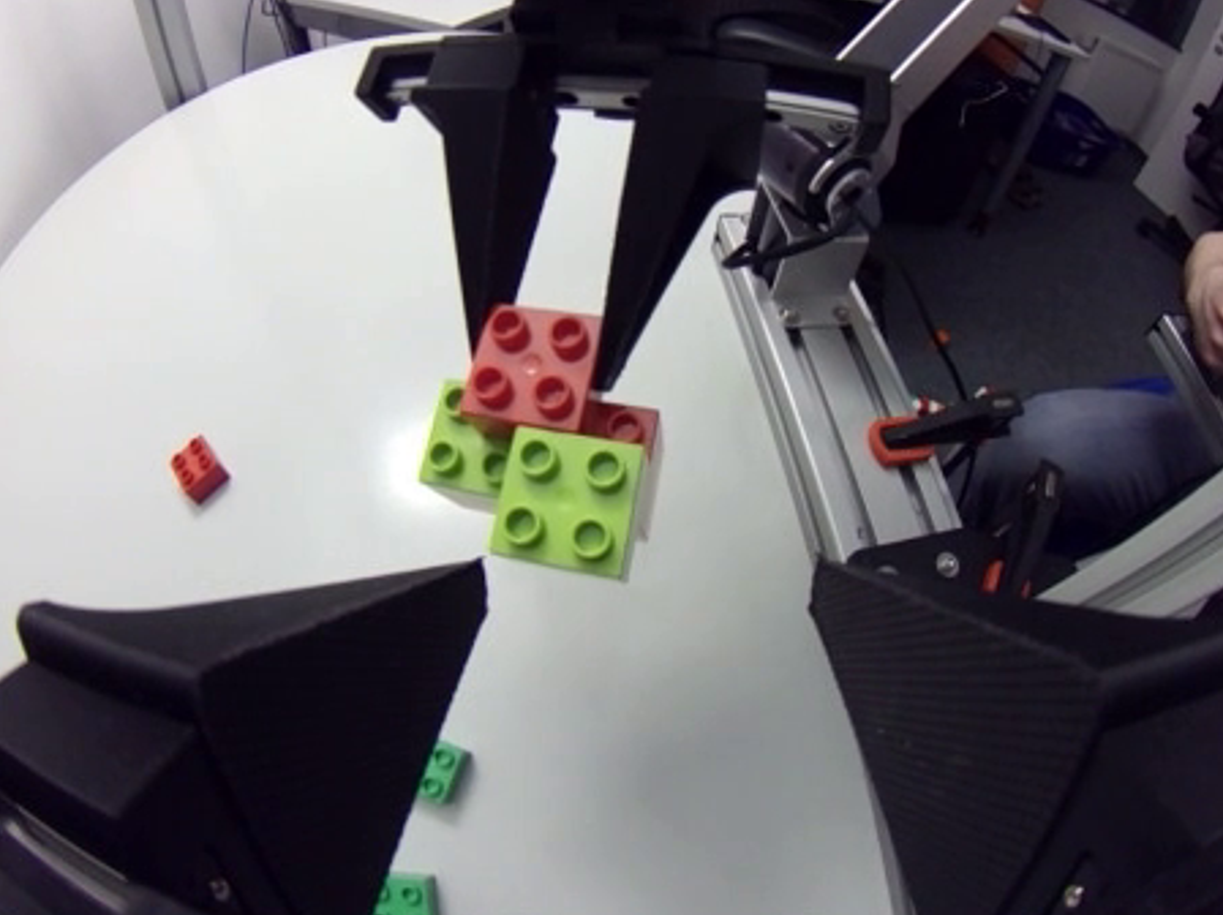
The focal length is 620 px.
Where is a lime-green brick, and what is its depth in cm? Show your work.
Position in the image: (573, 475)
Edge pixels: (503, 489), (634, 513)
Size in pixels = √((634 - 503)² + (513 - 489)²) = 133 px
Actual size ≈ 3.1 cm
Distance = focal length · actual size / size in pixels = 620 · 3.1 / 133 = 14.5 cm
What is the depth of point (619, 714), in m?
0.29
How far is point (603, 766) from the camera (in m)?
0.27
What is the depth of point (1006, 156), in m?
1.51
